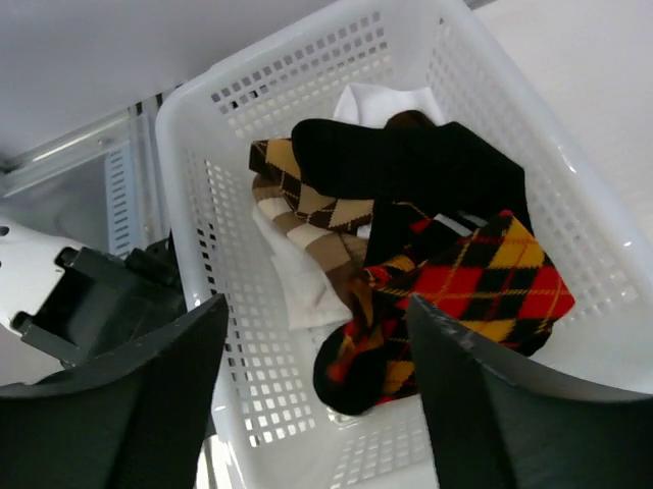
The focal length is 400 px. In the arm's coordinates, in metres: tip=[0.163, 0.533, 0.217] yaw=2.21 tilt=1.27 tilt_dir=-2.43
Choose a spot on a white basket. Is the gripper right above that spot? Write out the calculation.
White basket: pixel (284, 442)
Where the gripper would land: (375, 359)
Offset right in the picture ≈ -0.060 m
Offset up in the picture ≈ -0.057 m
Picture right, in the arm's axes = (cos(yaw), sin(yaw)) = (cos(2.21), sin(2.21)) = (-0.597, 0.803)
Picture up, in the arm's axes = (-sin(yaw), cos(yaw)) = (-0.803, -0.597)
Move = offset right · picture right + offset up · picture up = -0.060 · (-0.597, 0.803) + (-0.057) · (-0.803, -0.597) = (0.082, -0.014) m
Goal = tip + move = (0.163, 0.533) + (0.082, -0.014) = (0.245, 0.519) m
Length of the move = √(0.082² + (-0.014)²) = 0.083 m
Lined up (within 0.02 m)? 0.083 ≥ 0.02, so no
